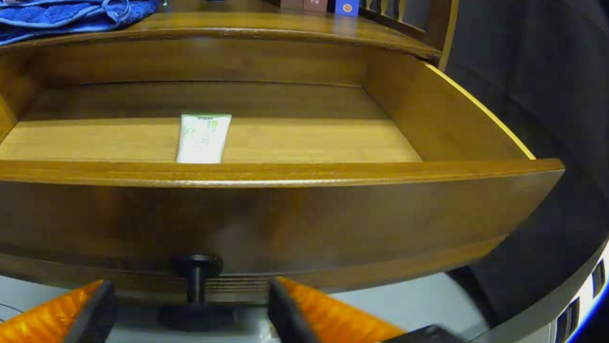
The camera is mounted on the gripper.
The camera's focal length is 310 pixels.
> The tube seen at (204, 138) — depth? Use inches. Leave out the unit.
11.3
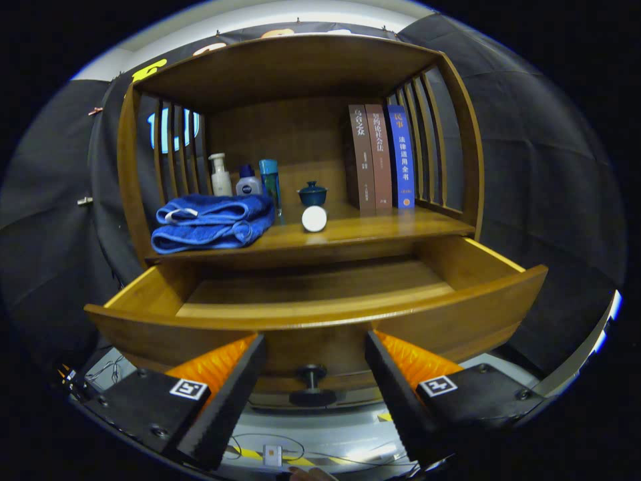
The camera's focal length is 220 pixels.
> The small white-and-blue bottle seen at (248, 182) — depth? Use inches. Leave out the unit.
18.6
